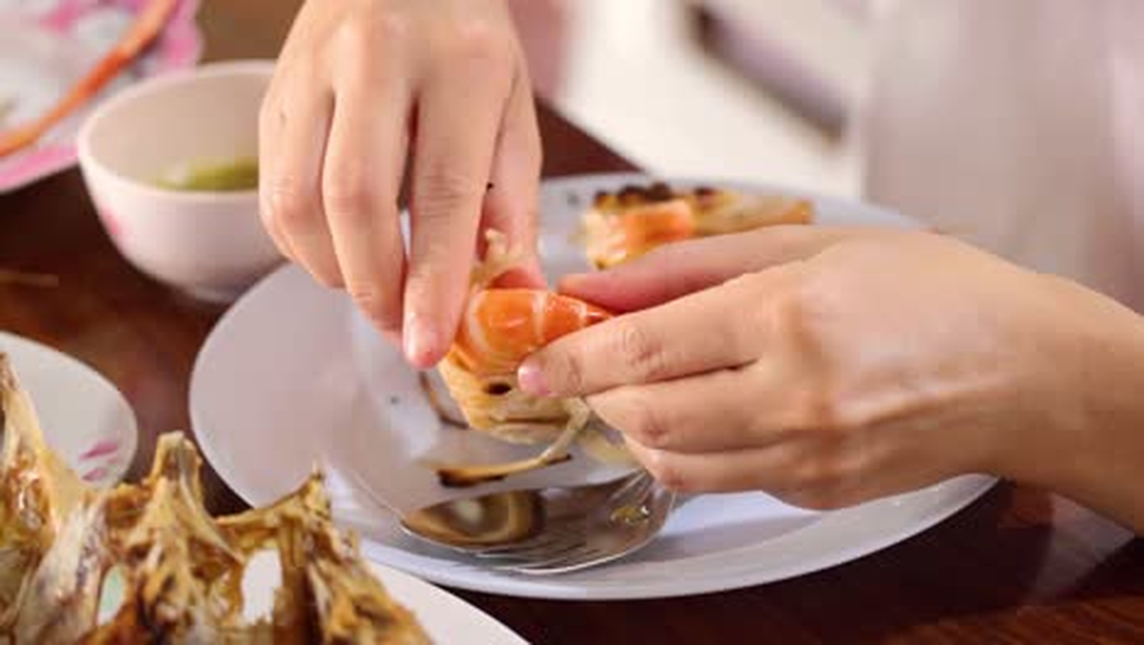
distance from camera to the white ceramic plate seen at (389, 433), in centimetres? 71.0 cm
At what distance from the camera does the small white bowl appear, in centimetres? 79.4 cm
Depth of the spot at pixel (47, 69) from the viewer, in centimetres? 85.7 cm
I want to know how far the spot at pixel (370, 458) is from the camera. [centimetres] 69.7 cm
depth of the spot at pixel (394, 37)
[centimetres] 67.3 cm
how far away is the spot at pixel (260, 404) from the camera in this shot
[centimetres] 70.0 cm
